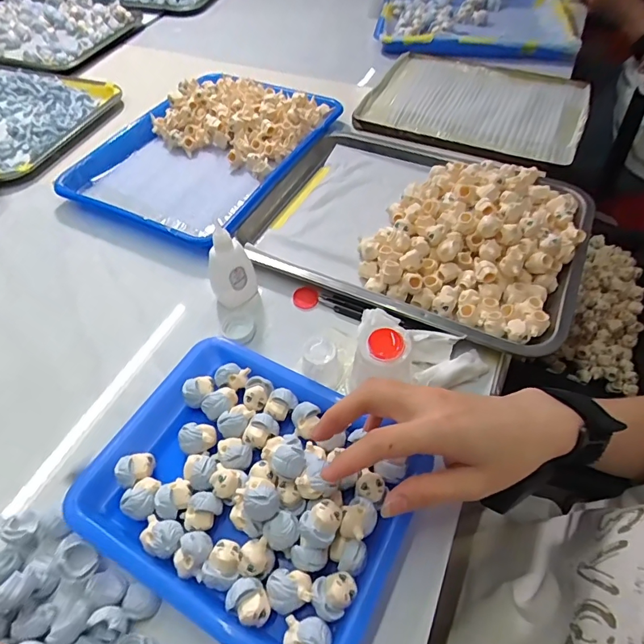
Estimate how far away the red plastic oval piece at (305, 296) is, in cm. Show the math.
Edges: (292, 298), (318, 298)
Real size ≈ 2.7 cm
Size in pixels = 318 − 292 = 26 px
Focal length ≈ 440 px
Depth = focal length × real size ÷ size in pixels = 440 × 2.7 ÷ 26 = 45.7 cm
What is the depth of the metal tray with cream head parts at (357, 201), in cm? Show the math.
Edges: (241, 224), (573, 318)
Real size ≈ 38.0 cm
Size in pixels = √((573 − 241)² + (318 − 224)²) = 345 px
Depth = focal length × real size ÷ size in pixels = 440 × 38.0 ÷ 345 = 48.5 cm
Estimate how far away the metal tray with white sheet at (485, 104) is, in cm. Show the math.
Edges: (369, 92), (584, 131)
Real size ≈ 33.2 cm
Size in pixels = √((584 − 369)² + (131 − 92)²) = 219 px
Depth = focal length × real size ÷ size in pixels = 440 × 33.2 ÷ 219 = 66.7 cm
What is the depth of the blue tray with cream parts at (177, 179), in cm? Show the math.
Edges: (55, 192), (341, 105)
Real size ≈ 39.1 cm
Size in pixels = √((341 − 55)² + (192 − 105)²) = 299 px
Depth = focal length × real size ÷ size in pixels = 440 × 39.1 ÷ 299 = 57.5 cm
